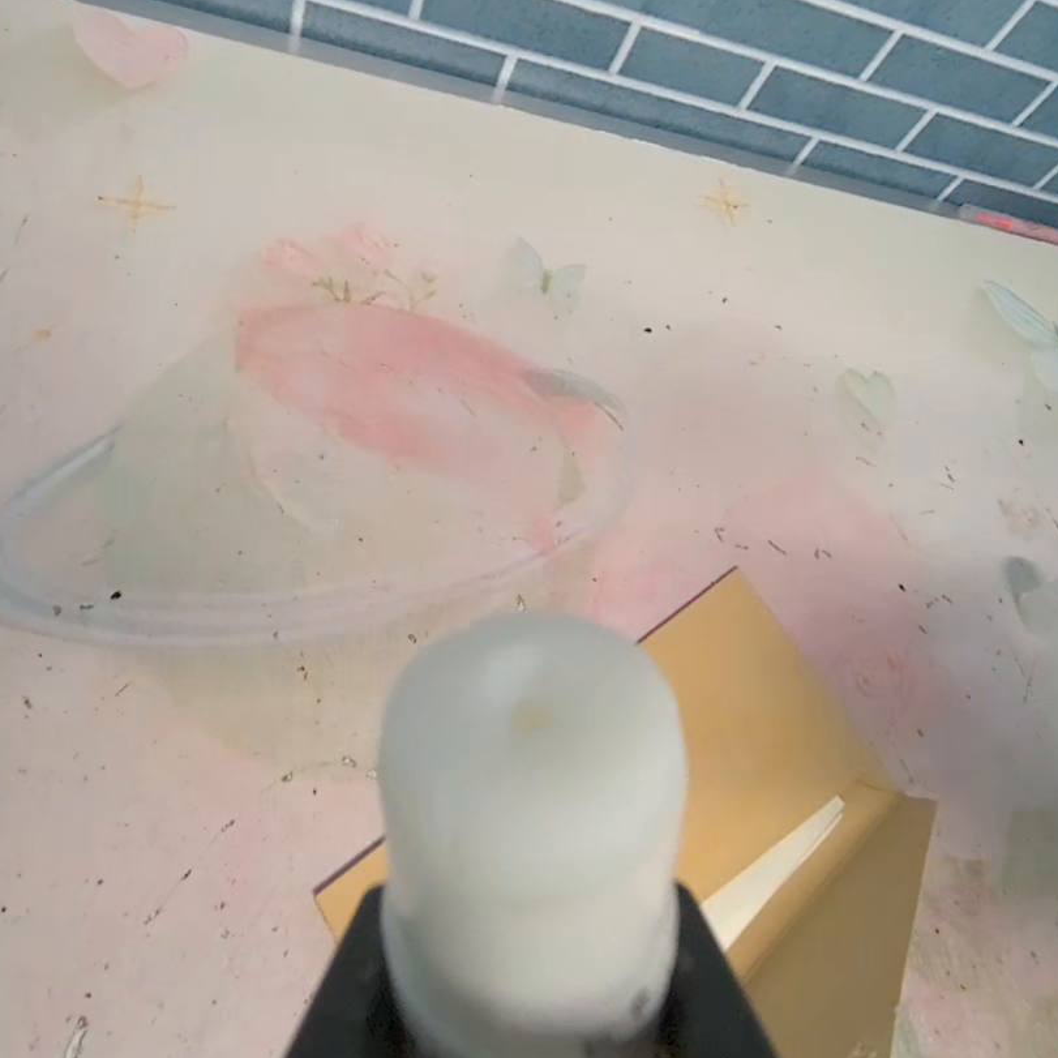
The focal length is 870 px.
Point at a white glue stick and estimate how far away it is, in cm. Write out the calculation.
Position in the image: (531, 729)
Endpoints: (389, 869), (673, 869)
Size in the image = 673 - 389 = 284 px
True size ≈ 2.2 cm
Distance from the camera = focal length * true size / size in the image = 870 * 2.2 / 284 = 6.7 cm
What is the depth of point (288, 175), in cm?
42.9
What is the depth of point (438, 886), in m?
0.067
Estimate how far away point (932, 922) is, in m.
0.352
